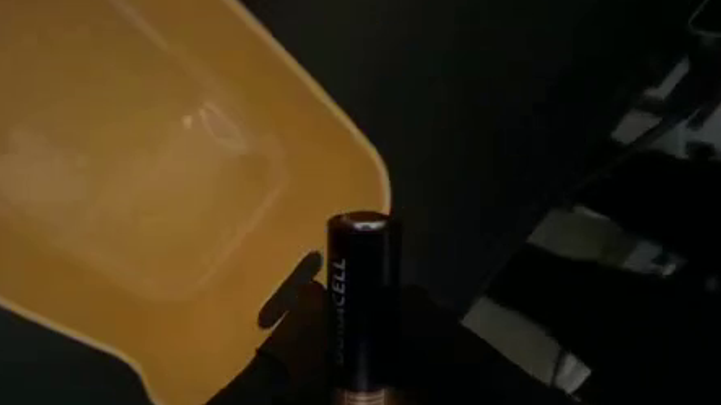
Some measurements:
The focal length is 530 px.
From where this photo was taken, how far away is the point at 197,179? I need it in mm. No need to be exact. about 188 millimetres
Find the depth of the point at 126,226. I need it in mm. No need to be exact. about 179 millimetres
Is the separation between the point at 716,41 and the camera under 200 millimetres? no
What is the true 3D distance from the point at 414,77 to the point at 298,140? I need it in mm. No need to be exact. about 80 millimetres
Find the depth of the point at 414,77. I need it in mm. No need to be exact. about 239 millimetres
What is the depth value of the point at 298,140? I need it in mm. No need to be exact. about 182 millimetres
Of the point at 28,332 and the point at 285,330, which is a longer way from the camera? the point at 28,332
